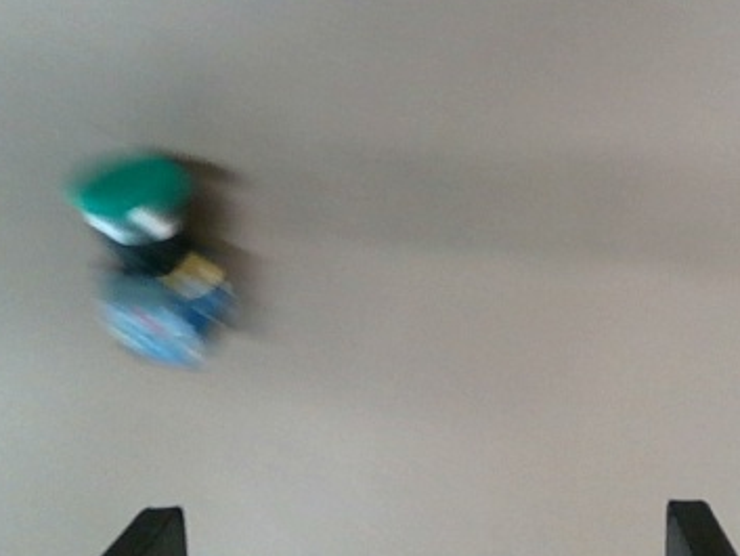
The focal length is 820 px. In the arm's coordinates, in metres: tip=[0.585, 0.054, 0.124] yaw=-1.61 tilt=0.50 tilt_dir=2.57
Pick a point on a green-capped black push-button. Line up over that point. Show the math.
Green-capped black push-button: at (147, 252)
Spot straight below the gripper: (553, 213)
Offset right in the picture ≈ -0.144 m
Offset up in the picture ≈ -0.021 m
Picture right, in the arm's axes = (cos(yaw), sin(yaw)) = (cos(-1.61), sin(-1.61)) = (-0.039, -0.999)
Picture up, in the arm's axes = (-sin(yaw), cos(yaw)) = (0.999, -0.039)
Move = offset right * picture right + offset up * picture up = -0.144 * (-0.039, -0.999) + (-0.021) * (0.999, -0.039) = (-0.015, 0.145) m
Goal = tip + move = (0.585, 0.054) + (-0.015, 0.145) = (0.570, 0.199) m
Length of the move = sqrt((-0.015)^2 + 0.145^2) = 0.146 m
Lined up before moving (within 0.02 m)? 0.146 >= 0.02, so no
